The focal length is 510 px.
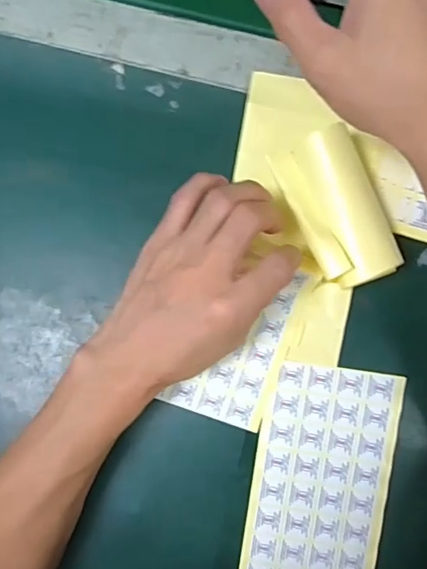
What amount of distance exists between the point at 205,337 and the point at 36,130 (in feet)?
0.663

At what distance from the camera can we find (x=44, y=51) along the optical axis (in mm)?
380

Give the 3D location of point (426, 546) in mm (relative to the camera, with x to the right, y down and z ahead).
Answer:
(144, 177, 326)

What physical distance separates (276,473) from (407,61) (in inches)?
10.31

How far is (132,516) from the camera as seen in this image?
35.7 cm

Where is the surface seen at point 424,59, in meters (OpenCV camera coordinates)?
(0.095, -0.100, 0.240)

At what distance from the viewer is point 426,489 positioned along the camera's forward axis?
13.12 inches

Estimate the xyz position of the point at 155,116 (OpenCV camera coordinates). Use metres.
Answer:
(-0.040, -0.116, 0.376)

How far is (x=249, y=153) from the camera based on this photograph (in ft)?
1.203

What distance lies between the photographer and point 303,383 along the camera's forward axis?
0.355 m

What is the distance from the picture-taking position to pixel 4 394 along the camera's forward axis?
0.360 meters

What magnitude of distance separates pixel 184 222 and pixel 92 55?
16.0cm

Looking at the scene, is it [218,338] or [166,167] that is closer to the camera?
[218,338]

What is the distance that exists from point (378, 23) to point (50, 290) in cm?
25.9

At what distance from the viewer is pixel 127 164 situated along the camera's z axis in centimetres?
37.6

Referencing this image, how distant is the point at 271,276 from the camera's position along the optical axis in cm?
29.2

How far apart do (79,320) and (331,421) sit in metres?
0.192

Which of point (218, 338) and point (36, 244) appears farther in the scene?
point (36, 244)

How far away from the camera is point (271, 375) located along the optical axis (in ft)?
1.169

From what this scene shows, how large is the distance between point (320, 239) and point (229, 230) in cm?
7.2
